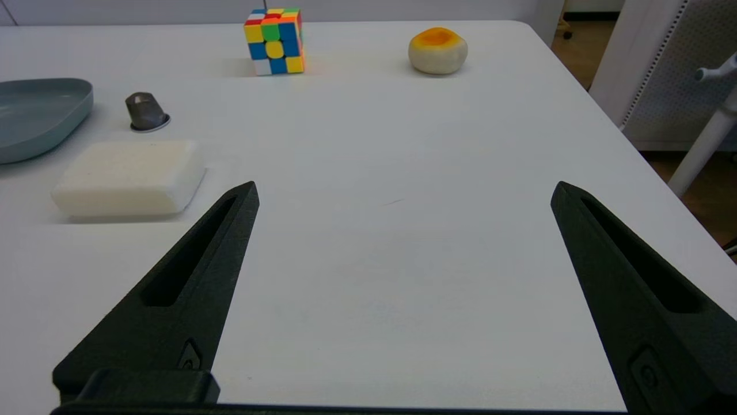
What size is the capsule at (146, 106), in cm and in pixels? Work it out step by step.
True size: about 4.0 cm
Endpoints: (143, 92), (152, 130)
Size in the image = sqrt((152 - 143)^2 + (130 - 92)^2) = 39 px
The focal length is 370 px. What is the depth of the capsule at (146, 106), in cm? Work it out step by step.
Distance from the camera = focal length * true size / size in the image = 370 * 4.0 / 39 = 37.9 cm
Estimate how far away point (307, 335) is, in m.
0.250
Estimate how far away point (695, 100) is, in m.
1.212
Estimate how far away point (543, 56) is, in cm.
49.5
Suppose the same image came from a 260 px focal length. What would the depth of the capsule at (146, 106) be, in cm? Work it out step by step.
Distance from the camera = focal length * true size / size in the image = 260 * 4.0 / 39 = 26.7 cm
